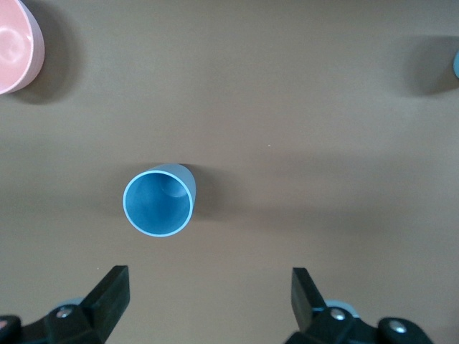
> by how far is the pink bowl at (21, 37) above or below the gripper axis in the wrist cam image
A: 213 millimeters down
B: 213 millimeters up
B
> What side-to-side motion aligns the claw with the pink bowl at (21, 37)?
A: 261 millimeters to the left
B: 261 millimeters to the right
A
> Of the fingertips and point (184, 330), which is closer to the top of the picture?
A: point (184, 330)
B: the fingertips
B
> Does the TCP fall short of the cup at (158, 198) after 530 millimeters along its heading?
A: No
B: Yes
A
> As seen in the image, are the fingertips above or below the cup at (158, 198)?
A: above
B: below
B
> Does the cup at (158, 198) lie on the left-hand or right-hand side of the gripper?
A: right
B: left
B
